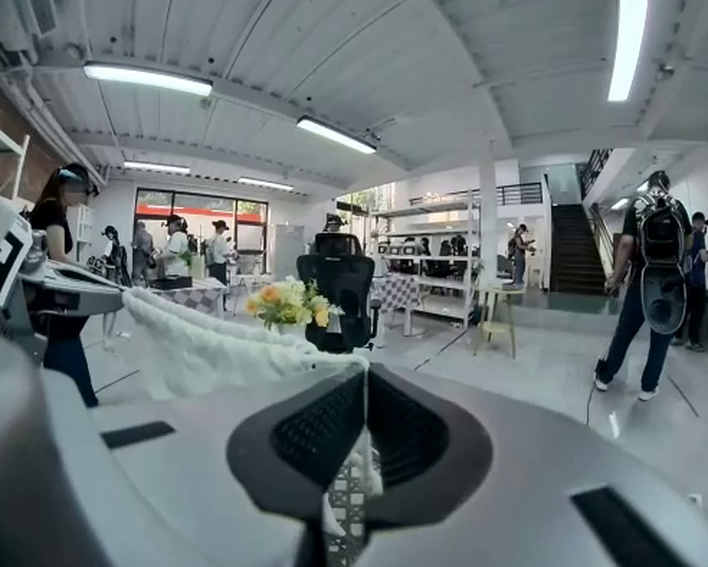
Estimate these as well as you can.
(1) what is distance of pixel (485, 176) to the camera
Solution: 2.85 m
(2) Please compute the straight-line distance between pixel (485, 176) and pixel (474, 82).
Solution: 1.82 m
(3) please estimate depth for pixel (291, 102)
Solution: 2.09 m
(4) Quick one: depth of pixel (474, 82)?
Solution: 1.34 m
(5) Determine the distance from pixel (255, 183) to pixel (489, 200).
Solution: 4.54 m
